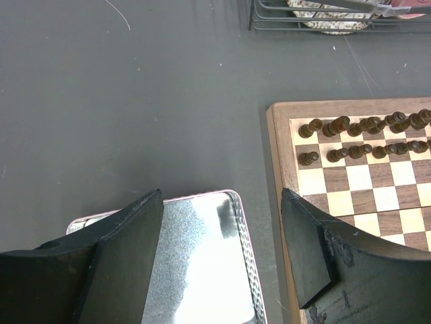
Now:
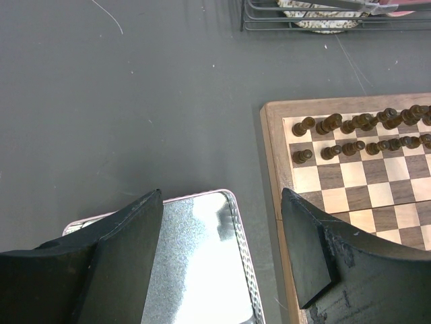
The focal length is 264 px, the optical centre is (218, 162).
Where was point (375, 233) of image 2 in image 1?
[379, 236]
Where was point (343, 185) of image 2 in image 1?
[348, 189]
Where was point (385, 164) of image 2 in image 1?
[391, 168]
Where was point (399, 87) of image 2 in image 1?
[407, 90]
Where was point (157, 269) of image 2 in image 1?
[160, 268]
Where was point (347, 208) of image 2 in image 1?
[352, 212]
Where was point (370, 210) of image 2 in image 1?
[375, 214]
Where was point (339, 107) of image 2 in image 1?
[347, 109]
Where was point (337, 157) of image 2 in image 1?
[343, 160]
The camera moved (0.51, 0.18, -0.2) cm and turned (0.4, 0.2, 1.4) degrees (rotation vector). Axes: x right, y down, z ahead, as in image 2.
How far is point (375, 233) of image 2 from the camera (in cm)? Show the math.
In image 1: (379, 236)
Lens distortion: small
With the camera's turn undone = (379, 236) rotated by (-0.4, -0.2, -1.4) degrees = (380, 234)
Shift in x = 380 - 375 = 5 px, too small to triangulate
Depth by eye ≈ 31.1 cm
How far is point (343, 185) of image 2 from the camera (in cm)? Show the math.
In image 1: (348, 189)
Lens distortion: small
With the camera's turn undone = (348, 189) rotated by (-0.4, -0.2, -1.4) degrees = (348, 188)
Shift in x = 348 - 343 = 5 px, too small to triangulate
Depth by eye ≈ 31.6 cm
